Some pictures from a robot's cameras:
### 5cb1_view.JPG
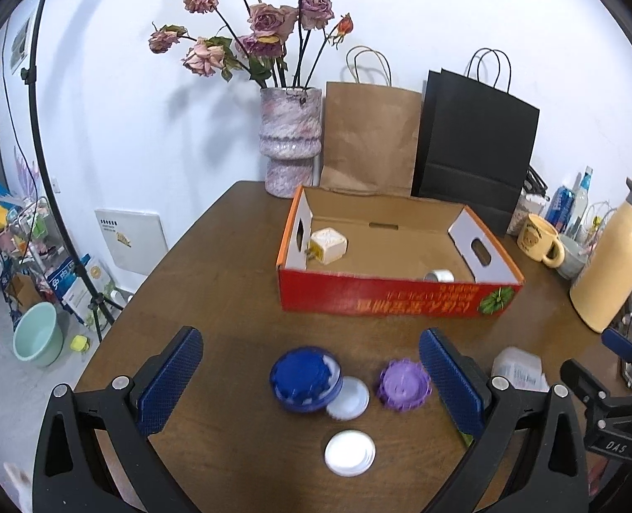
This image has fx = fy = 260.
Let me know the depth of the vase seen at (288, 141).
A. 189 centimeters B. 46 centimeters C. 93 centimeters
B. 46 centimeters
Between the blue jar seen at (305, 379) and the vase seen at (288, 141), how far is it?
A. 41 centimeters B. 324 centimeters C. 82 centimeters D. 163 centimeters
A. 41 centimeters
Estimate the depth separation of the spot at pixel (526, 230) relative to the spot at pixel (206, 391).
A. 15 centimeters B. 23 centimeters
B. 23 centimeters
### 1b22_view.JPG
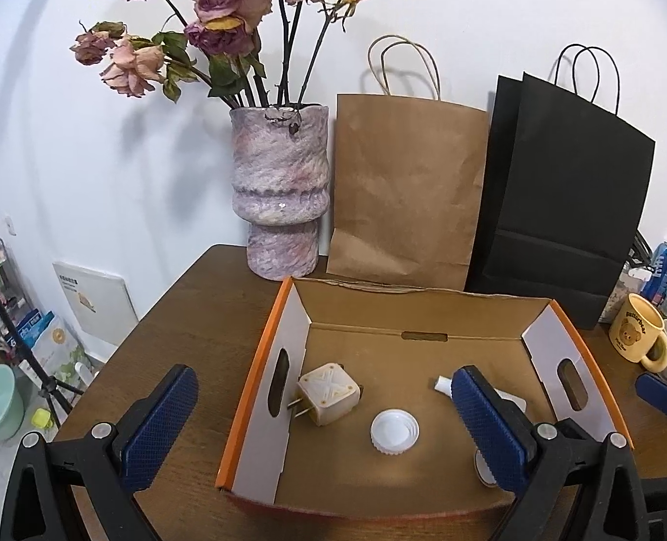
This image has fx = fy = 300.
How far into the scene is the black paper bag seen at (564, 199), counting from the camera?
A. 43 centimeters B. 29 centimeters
B. 29 centimeters
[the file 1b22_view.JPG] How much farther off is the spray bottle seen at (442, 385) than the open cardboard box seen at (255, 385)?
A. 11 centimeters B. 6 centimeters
B. 6 centimeters
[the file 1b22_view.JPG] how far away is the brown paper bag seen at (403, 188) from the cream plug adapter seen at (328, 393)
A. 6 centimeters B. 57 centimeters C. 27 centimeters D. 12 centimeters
C. 27 centimeters
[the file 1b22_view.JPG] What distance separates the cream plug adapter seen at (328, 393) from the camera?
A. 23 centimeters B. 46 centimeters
A. 23 centimeters
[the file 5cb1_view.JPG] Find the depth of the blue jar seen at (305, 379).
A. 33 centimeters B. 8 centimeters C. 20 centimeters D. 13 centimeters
C. 20 centimeters
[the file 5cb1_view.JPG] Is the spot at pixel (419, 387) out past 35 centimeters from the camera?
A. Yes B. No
B. No
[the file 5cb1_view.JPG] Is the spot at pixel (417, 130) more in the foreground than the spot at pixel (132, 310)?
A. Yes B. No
B. No
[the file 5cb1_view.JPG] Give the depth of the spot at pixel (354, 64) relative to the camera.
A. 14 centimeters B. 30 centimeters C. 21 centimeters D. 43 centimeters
D. 43 centimeters
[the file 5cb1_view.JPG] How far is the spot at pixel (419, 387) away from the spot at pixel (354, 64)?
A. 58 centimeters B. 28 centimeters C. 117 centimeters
A. 58 centimeters
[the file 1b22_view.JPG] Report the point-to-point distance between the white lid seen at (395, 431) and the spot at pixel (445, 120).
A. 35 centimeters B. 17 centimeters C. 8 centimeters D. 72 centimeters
A. 35 centimeters
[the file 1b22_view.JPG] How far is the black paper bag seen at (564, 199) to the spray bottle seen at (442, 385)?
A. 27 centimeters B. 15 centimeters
A. 27 centimeters
